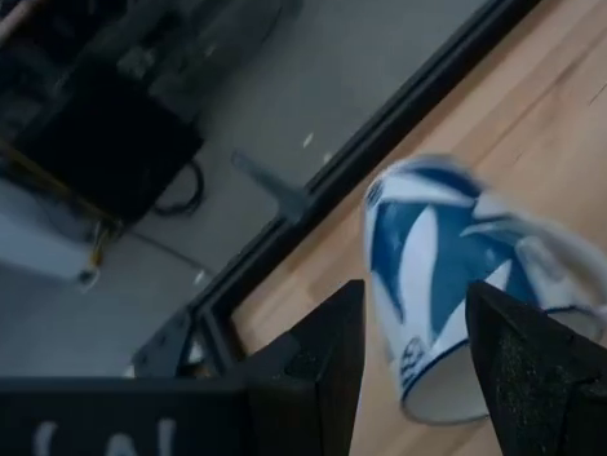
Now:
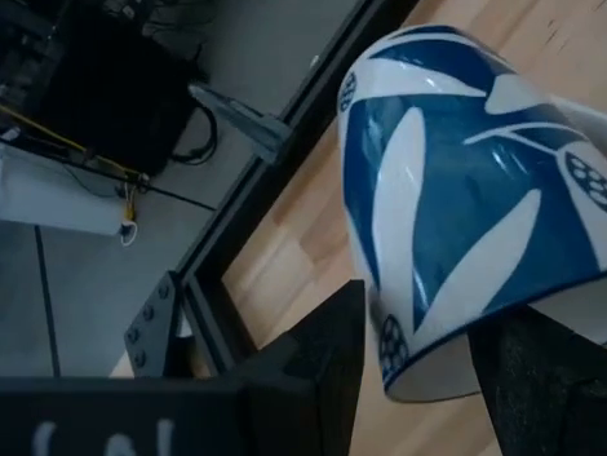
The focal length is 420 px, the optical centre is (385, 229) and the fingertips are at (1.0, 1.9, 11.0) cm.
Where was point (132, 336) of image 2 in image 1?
[140, 360]
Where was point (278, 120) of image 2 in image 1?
[306, 190]
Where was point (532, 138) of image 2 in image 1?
[500, 236]
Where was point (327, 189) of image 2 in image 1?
[337, 248]
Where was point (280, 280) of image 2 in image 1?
[285, 321]
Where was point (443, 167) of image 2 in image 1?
[448, 249]
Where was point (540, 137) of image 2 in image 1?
[505, 235]
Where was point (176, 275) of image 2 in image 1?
[192, 309]
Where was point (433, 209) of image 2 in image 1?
[441, 277]
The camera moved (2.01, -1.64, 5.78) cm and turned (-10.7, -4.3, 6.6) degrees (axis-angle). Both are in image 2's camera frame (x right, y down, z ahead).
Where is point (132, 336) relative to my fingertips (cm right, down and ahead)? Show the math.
In image 1: (140, 360)
Lens distortion: small
With the camera's turn undone = (140, 360) rotated by (10.7, 4.3, -6.6) degrees = (201, 298)
Disparity in x = 201 − 132 = 69 px
Pixels from centre = 201 − 385 = -184 px
Depth = (focal length × move right − pixels from centre × move ahead) ÷ disparity = (420 × 2.01 − (-184) × 5.78) ÷ 69 = (844.2 − (-1063.52)) ÷ 69 = 1907.72 ÷ 69 = 27.6 cm
Right of the camera ≈ -16.9 cm
Down from the camera ≈ 7.1 cm
Offset = (right, down, depth) − fingertips = (-16.9, 7.1, 27.6) − (1.0, 1.9, 11.0) = (-17.9, 5.2, 16.6) cm
Would the fingertips close on that exact spot? no
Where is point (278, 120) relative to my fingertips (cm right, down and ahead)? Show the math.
In image 1: (306, 190)
Lens distortion: small
With the camera's turn undone = (306, 190) rotated by (10.7, 4.3, -6.6) degrees = (328, 118)
Disparity in x = 328 − 278 = 50 px
Pixels from centre = 328 − 385 = -57 px
Depth = (focal length × move right − pixels from centre × move ahead) ÷ disparity = (420 × 2.01 − (-57) × 5.78) ÷ 50 = (844.2 − (-329.46)) ÷ 50 = 1173.66 ÷ 50 = 23.5 cm
Right of the camera = (x − centre x) × depth ÷ focal length = (278 − 385) × 23.5 ÷ 420 = -6.0 cm
Down from the camera = (y − centre y) × depth ÷ focal length = (120 − 229) × 23.5 ÷ 420 = -6.1 cm
Offset = (right, down, depth) − fingertips = (-6.0, -6.1, 23.5) − (1.0, 1.9, 11.0) = (-7.0, -8.0, 12.5) cm
Would the fingertips close on that exact spot? no
